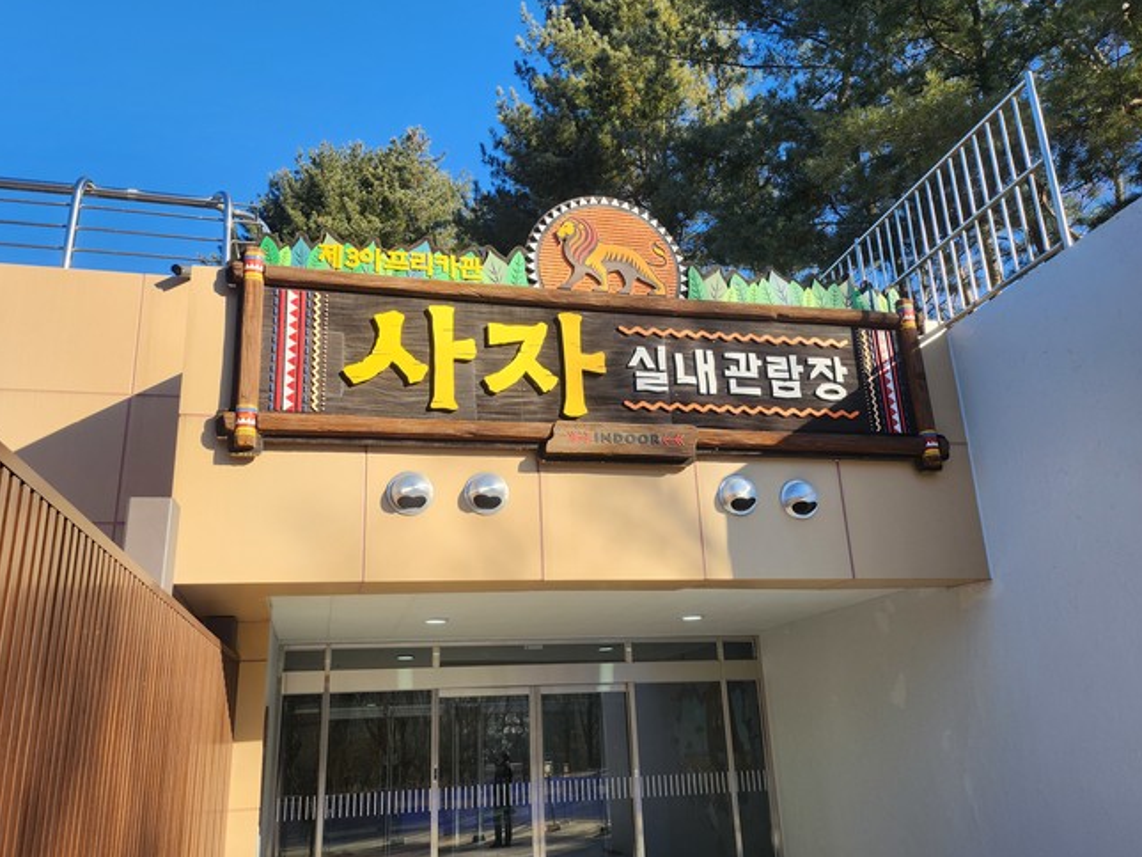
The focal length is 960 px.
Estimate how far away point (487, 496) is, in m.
6.116
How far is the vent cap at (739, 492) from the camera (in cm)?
660.1
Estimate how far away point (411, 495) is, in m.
5.998
